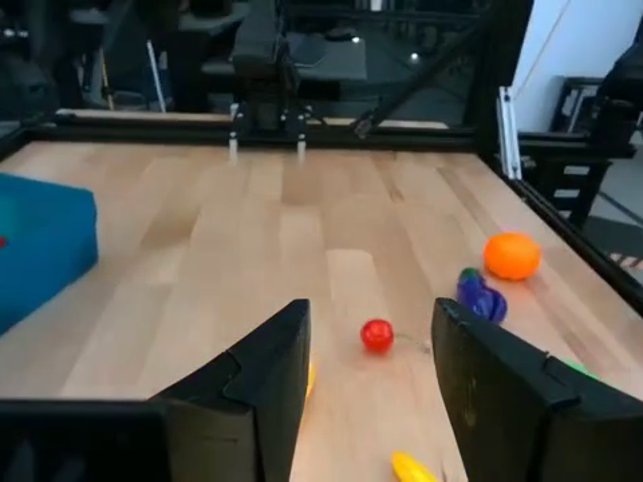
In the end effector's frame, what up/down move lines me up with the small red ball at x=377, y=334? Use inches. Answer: Move 4.5 in down.
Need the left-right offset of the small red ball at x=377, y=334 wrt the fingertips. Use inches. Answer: It comes to 0.9 in to the right.
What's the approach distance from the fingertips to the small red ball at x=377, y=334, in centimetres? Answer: The small red ball at x=377, y=334: 18.0 cm.
